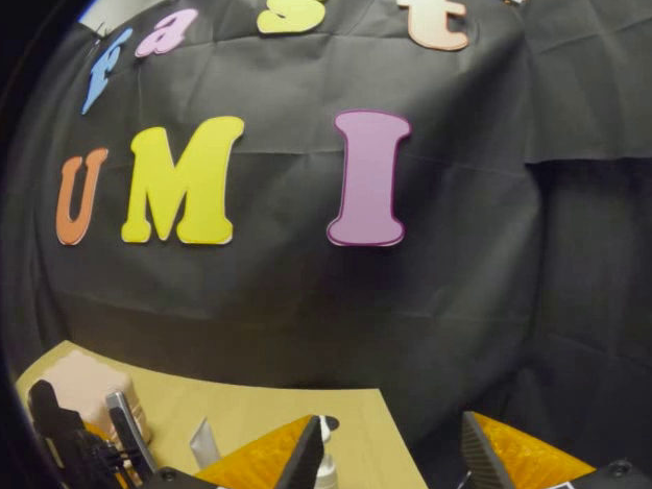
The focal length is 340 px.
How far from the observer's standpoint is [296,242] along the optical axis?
0.736 metres

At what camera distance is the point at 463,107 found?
740 millimetres

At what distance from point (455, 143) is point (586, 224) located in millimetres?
375

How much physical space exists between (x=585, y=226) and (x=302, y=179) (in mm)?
644

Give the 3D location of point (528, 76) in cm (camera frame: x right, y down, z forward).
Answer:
(53.4, -58.3, 75.3)

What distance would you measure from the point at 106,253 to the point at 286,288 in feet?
1.588

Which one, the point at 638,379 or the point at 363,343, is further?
the point at 363,343

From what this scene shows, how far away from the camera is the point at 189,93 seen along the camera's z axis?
737 mm

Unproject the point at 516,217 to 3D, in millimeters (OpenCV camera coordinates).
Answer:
(469, -93, 763)

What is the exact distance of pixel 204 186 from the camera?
0.738 meters

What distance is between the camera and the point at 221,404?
2.200ft

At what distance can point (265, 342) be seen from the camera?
2.450 feet

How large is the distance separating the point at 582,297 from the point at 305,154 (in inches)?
28.13

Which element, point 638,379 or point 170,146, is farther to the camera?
point 170,146

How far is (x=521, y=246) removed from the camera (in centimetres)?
75.5

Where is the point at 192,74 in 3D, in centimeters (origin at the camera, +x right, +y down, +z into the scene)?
(-36.5, -50.9, 73.9)

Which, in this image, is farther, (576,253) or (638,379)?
(576,253)

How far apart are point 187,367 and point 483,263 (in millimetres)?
784

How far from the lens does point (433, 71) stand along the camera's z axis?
729 mm

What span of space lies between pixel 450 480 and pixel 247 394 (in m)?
0.708

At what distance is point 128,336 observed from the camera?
744 mm
